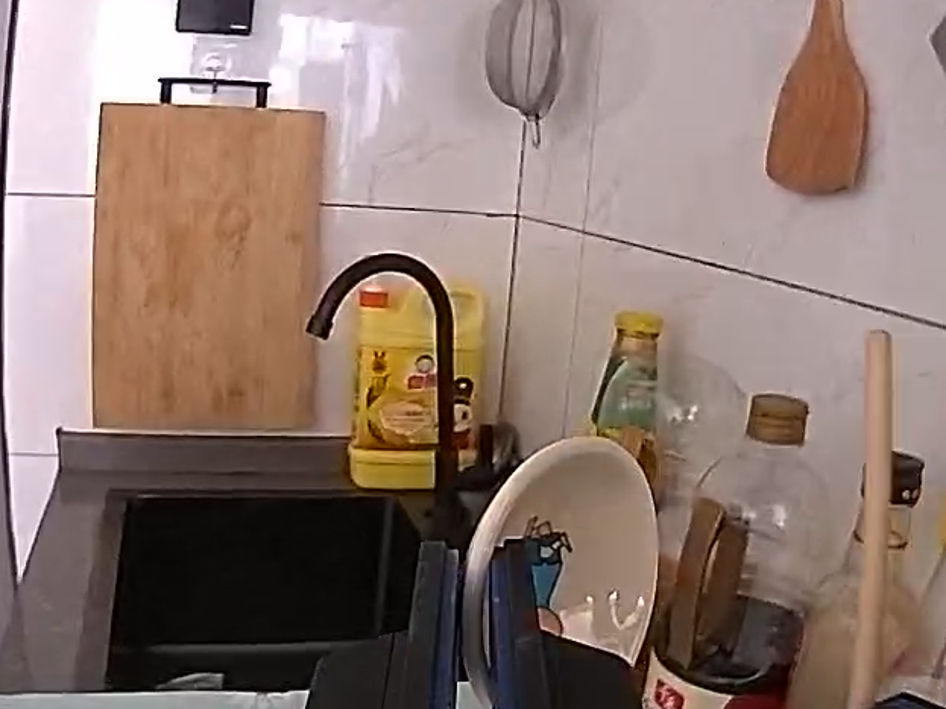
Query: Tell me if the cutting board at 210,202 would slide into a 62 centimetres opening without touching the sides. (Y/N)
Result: Y
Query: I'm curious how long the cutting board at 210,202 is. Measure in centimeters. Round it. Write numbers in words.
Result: Thirty-six centimetres
